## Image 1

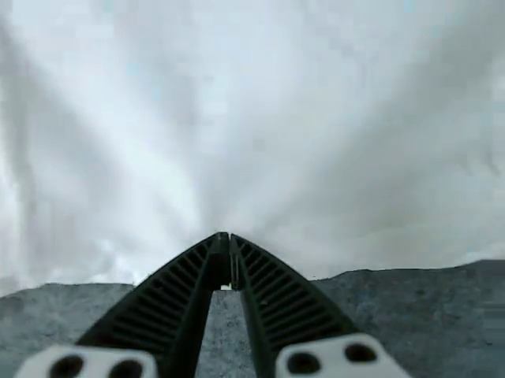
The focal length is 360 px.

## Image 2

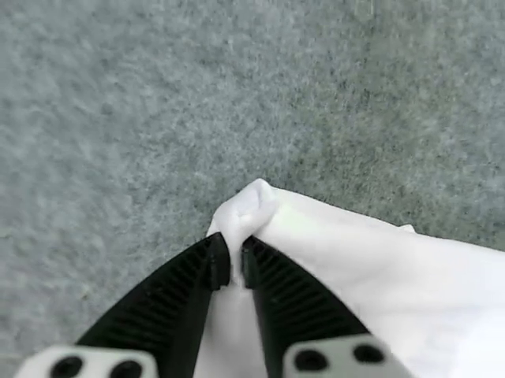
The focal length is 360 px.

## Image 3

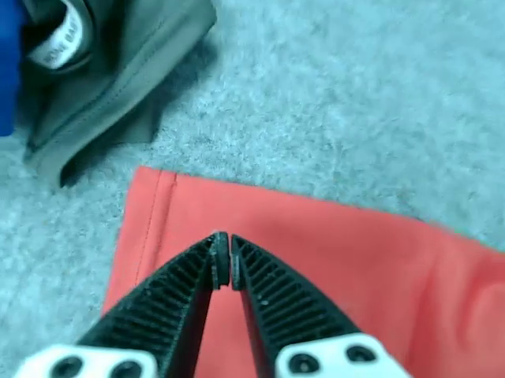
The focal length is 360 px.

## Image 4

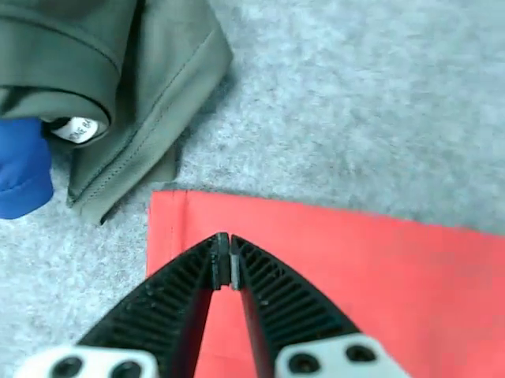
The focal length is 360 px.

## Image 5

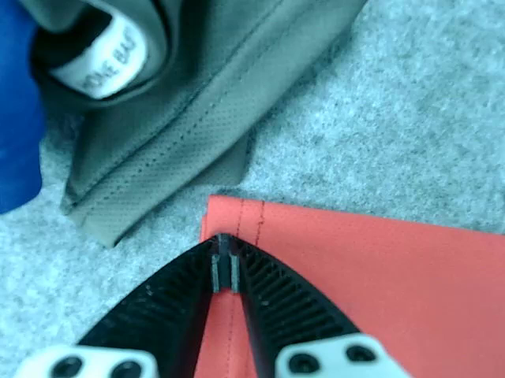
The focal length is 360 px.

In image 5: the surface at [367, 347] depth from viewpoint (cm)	8
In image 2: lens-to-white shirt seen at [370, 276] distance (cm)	14
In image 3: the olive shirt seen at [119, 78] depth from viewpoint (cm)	17
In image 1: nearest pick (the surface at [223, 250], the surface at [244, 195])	surface at [223, 250]
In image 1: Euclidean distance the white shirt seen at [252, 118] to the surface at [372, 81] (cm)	4
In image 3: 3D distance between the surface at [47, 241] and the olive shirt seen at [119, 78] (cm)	8
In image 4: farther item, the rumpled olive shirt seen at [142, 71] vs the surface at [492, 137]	surface at [492, 137]
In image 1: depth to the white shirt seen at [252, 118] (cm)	13
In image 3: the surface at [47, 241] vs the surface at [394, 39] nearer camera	surface at [47, 241]
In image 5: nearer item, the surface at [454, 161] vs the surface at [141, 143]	surface at [141, 143]
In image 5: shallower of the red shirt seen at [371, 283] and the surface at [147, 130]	surface at [147, 130]
